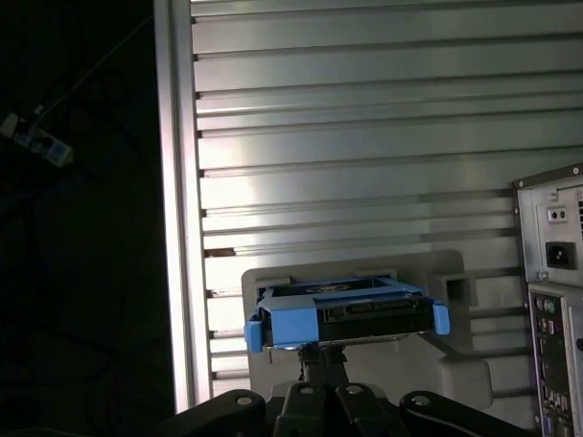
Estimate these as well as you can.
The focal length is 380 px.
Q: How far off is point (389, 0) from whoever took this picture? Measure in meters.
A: 0.39
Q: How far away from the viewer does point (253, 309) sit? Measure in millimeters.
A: 365
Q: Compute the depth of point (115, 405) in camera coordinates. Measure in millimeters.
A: 1166
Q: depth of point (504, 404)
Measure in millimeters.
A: 366
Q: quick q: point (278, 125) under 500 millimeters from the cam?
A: Yep.
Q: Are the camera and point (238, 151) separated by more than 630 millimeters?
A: Nope.
